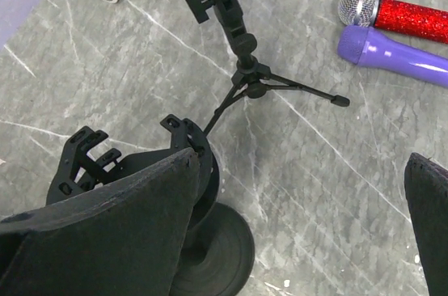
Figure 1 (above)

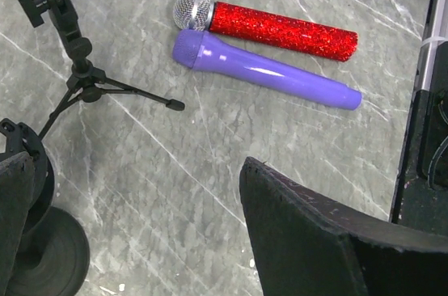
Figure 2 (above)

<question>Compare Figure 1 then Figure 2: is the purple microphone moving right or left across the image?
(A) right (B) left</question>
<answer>B</answer>
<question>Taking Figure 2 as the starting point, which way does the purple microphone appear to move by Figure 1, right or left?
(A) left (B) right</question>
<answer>B</answer>
